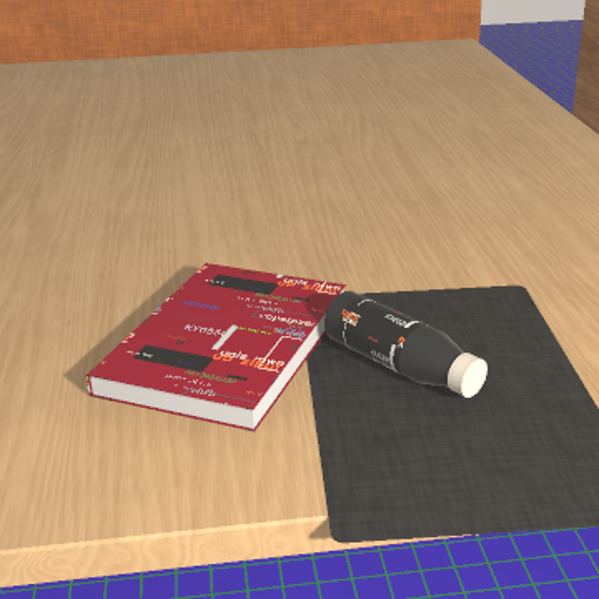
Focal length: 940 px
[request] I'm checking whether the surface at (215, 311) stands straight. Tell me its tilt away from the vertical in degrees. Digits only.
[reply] 90
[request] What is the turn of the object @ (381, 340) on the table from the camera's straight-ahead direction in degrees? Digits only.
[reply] 42
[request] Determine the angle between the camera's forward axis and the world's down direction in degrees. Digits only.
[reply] 62
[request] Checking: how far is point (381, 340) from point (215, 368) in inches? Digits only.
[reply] 5.0
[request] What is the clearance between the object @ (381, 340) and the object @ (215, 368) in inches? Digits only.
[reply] 0.3
